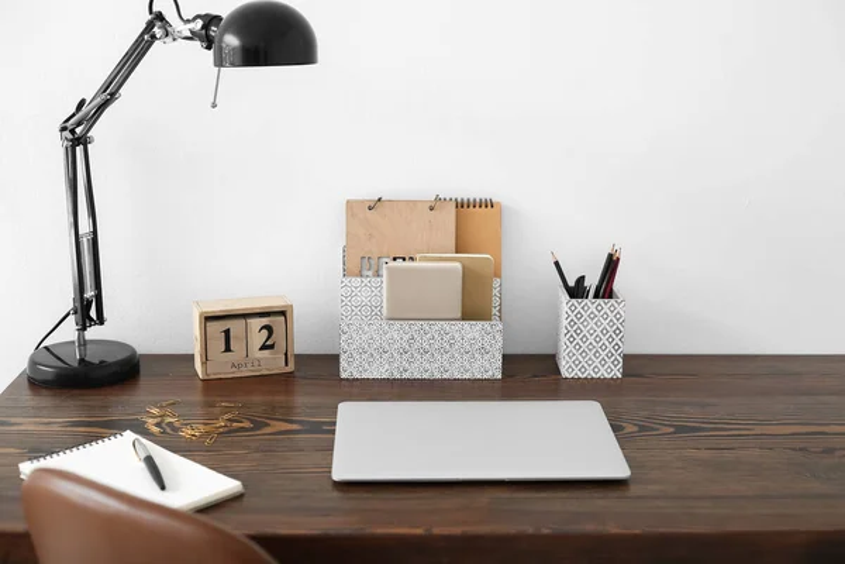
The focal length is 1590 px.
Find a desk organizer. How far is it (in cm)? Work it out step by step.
Position in the image: (414, 340)
Opposite edges: (341, 327), (500, 354)
Size in pixels = sqrt((500 - 341)^2 + (354 - 327)^2) = 161 px
Real size: about 21.8 cm
Distance from the camera = focal length * real size / size in pixels = 1590 * 21.8 / 161 = 215.3 cm
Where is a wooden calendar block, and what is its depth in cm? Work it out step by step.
Position in the image: (247, 341)
Opposite edges: (195, 343), (292, 332)
Size in pixels = sqrt((292 - 195)^2 + (343 - 332)^2) = 98 px
Real size: about 13.2 cm
Distance from the camera = focal length * real size / size in pixels = 1590 * 13.2 / 98 = 214.2 cm
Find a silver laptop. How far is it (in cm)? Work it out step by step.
Position in the image: (475, 443)
Opposite edges: (337, 440), (618, 446)
Size in pixels = sqrt((618 - 337)^2 + (446 - 440)^2) = 281 px
Real size: about 34.4 cm
Distance from the camera = focal length * real size / size in pixels = 1590 * 34.4 / 281 = 194.6 cm
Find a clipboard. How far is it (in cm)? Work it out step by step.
Position in the image: (396, 231)
Opposite edges: (347, 241), (455, 219)
Size in pixels = sqrt((455 - 347)^2 + (241 - 219)^2) = 110 px
Real size: about 15.5 cm
Distance from the camera = focal length * real size / size in pixels = 1590 * 15.5 / 110 = 224.0 cm
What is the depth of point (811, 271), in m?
2.30
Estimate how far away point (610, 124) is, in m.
2.23
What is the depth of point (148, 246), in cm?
226.9
